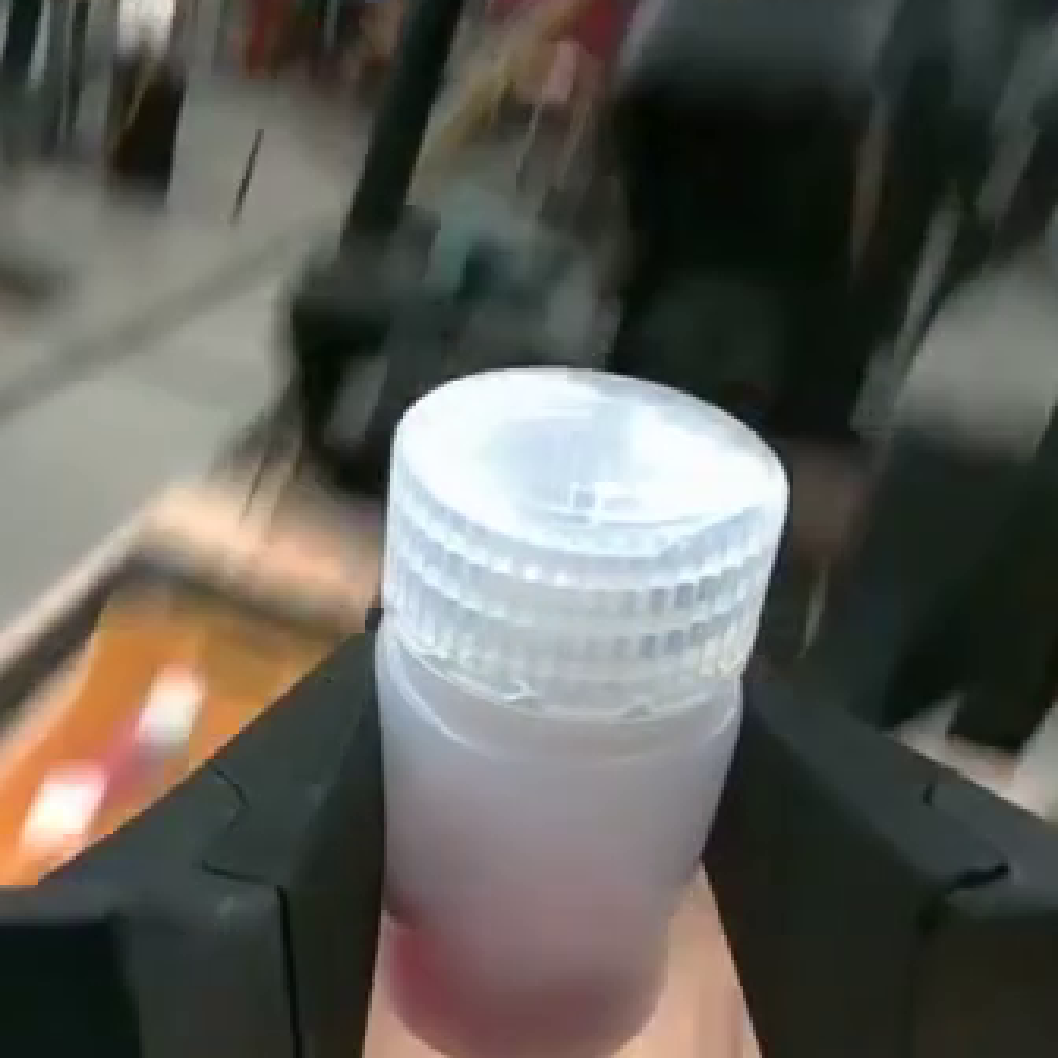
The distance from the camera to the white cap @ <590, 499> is 0.073 meters.
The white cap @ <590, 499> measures 0.029 meters across.
